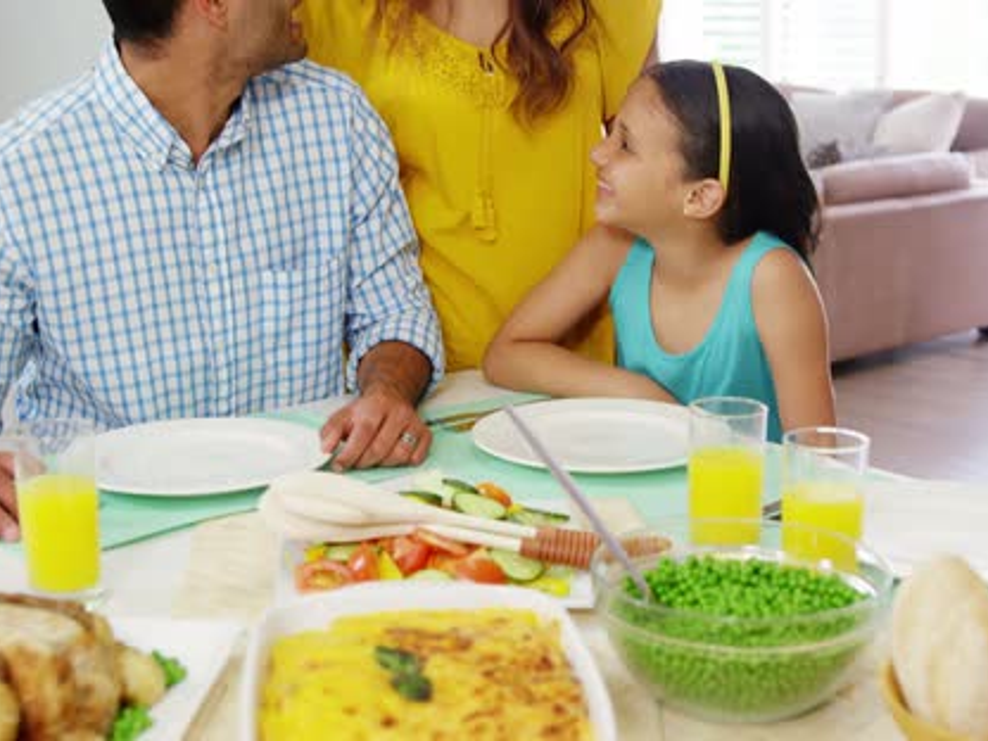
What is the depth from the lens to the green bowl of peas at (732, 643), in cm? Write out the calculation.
Opposite edges: (598, 603), (889, 603)
True size across the line of sight ≈ 22.3 cm
Size in the image = 889 − 598 = 291 px
Focal length ≈ 1560 px
Distance = focal length × true size ÷ size in the image = 1560 × 22.3 ÷ 291 = 119.5 cm
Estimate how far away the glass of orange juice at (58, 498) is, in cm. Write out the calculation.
Opposite edges: (50, 418), (60, 597)
True size across the line of sight ≈ 16.8 cm
Size in the image = √((60 − 50)² + (597 − 418)²) = 179 px
Distance = focal length × true size ÷ size in the image = 1560 × 16.8 ÷ 179 = 146.4 cm
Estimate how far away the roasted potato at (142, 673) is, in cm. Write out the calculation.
Opposite edges: (142, 650), (142, 706)
True size across the line of sight ≈ 4.3 cm
Size in the image = 706 − 650 = 56 px
Distance = focal length × true size ÷ size in the image = 1560 × 4.3 ÷ 56 = 119.8 cm
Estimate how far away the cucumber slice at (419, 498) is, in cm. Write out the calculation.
Opposite edges: (400, 491), (443, 505)
True size across the line of sight ≈ 4.5 cm
Size in the image = √((443 − 400)² + (505 − 491)²) = 45 px
Distance = focal length × true size ÷ size in the image = 1560 × 4.5 ÷ 45 = 156.0 cm
